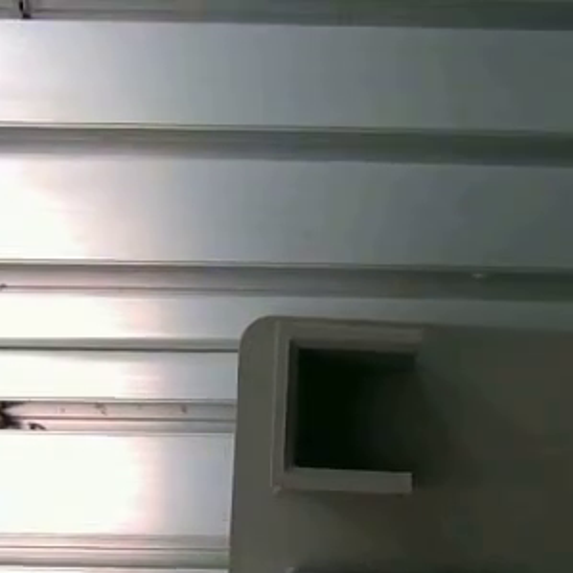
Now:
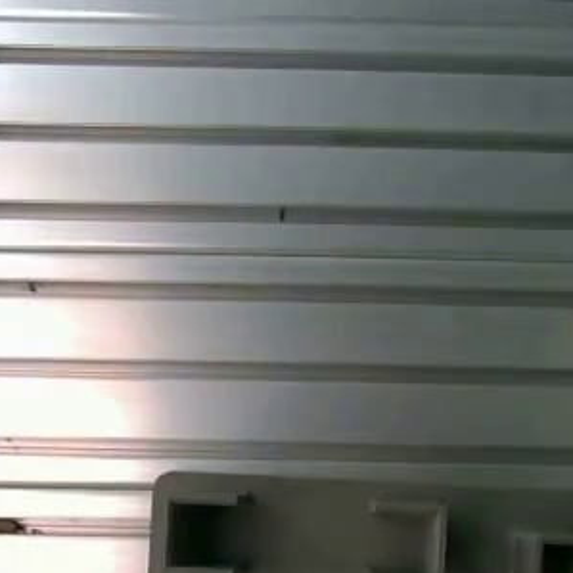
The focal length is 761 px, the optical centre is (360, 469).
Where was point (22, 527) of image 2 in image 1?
[12, 420]
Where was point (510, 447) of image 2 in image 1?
out of view
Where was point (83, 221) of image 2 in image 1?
out of view
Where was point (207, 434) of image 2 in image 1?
[330, 252]
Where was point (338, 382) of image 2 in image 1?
[554, 162]
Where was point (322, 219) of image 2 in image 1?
out of view
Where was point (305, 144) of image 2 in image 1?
out of view
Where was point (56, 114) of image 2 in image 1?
out of view
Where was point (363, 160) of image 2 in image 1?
out of view
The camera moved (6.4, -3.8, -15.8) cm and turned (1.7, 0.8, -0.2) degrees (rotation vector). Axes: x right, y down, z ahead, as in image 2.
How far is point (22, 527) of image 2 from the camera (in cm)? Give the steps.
In image 1: (12, 420)
Lens distortion: small
Corrected for the turn = (12, 420) rotated by (-1.7, -0.8, 0.2) degrees = (0, 441)
Shift in y = 441 - 527 = -86 px
Pixels from centre = 441 - 469 = -28 px
Depth = (focal length · move down - pixels from centre · move ahead) / shift = (761 · (-3.8) - (-28) · (-15.8)) / (-86) = (-2891.8 - 442.4) / (-86) = -3334.2 / (-86) = 38.8 cm
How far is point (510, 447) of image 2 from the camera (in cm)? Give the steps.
In image 1: out of view, so can't triangulate
Depth ≈ 37.9 cm
